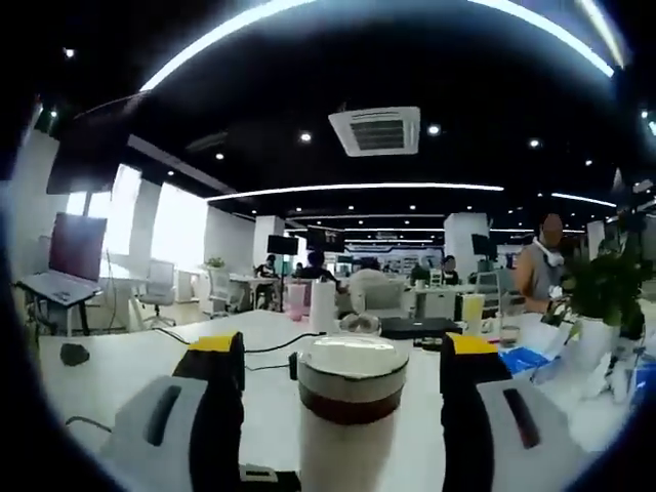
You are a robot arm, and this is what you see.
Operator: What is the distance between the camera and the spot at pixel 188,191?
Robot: 4.19 m
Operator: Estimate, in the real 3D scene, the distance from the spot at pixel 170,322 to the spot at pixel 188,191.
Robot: 3.50 m
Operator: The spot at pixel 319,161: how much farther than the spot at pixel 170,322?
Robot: 1.67 m
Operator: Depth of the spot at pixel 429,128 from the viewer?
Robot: 2.48 m
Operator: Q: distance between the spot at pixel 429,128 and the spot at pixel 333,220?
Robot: 3.41 m
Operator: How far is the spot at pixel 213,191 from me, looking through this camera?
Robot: 4.64 m
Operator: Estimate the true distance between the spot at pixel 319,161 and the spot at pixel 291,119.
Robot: 1.13 m
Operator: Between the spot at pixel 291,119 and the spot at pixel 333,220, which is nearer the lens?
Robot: The spot at pixel 291,119
